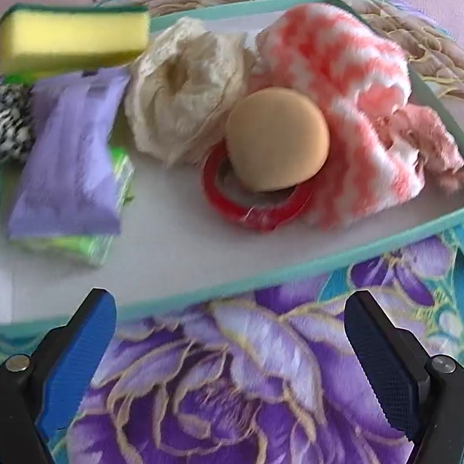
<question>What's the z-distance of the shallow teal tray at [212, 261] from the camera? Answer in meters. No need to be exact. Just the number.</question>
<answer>0.18</answer>
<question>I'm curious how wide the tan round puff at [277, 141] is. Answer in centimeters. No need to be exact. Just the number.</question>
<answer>5</answer>
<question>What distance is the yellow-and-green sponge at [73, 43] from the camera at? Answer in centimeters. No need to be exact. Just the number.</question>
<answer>17</answer>
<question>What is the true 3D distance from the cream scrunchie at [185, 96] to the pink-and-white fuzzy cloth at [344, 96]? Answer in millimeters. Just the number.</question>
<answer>84</answer>
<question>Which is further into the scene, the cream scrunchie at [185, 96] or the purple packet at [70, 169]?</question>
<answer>cream scrunchie</answer>
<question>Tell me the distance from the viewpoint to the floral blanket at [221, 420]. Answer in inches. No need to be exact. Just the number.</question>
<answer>5</answer>
